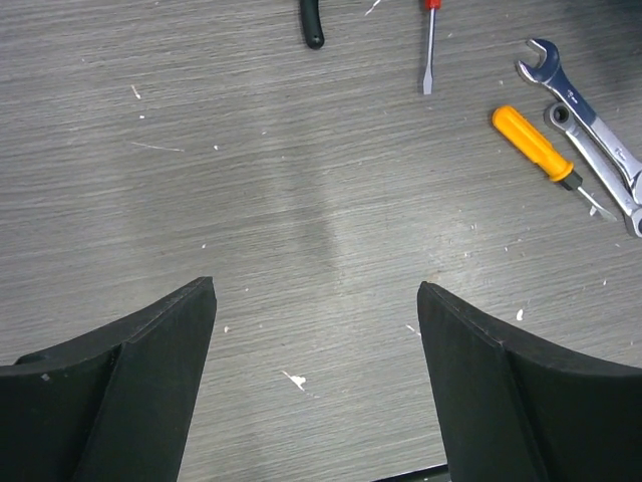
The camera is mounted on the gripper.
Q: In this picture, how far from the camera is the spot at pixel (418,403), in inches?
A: Estimated at 13 inches.
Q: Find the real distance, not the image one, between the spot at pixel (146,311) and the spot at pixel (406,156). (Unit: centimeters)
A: Straight line: 24 centimeters.
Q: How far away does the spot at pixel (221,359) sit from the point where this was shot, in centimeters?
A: About 30 centimeters from the camera.
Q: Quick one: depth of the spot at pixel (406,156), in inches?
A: About 12 inches.
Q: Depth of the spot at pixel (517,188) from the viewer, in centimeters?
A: The spot at pixel (517,188) sits about 31 centimeters away.
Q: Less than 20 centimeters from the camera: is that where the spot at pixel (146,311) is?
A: Yes.
